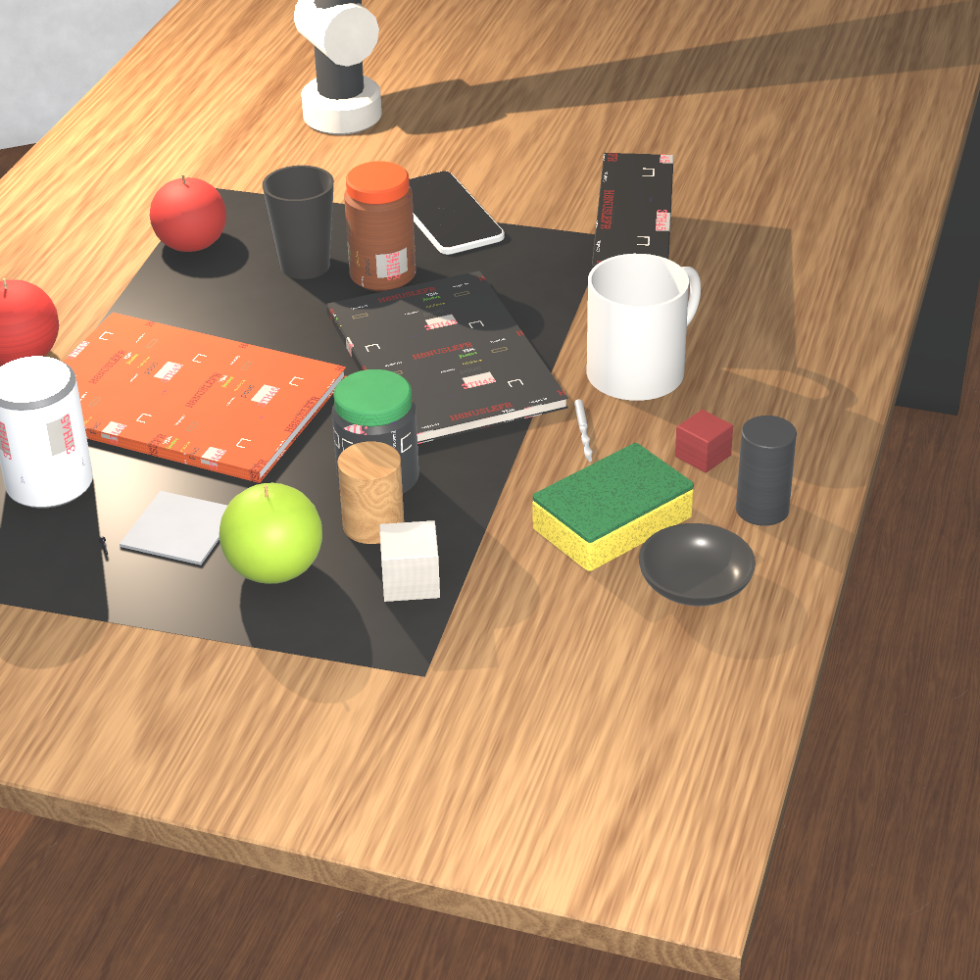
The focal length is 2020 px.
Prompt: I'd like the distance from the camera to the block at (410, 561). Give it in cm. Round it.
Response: 158 cm

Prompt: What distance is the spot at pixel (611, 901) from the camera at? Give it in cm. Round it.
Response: 136 cm

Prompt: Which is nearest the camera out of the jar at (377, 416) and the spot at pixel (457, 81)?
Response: the jar at (377, 416)

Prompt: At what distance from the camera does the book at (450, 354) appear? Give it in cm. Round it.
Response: 185 cm

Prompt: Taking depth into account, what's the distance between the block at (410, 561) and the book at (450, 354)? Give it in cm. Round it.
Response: 33 cm

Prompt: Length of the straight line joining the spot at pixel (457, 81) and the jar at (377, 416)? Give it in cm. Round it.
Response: 77 cm

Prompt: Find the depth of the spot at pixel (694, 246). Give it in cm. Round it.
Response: 201 cm

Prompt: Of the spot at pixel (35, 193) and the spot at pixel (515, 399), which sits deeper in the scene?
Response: the spot at pixel (35, 193)

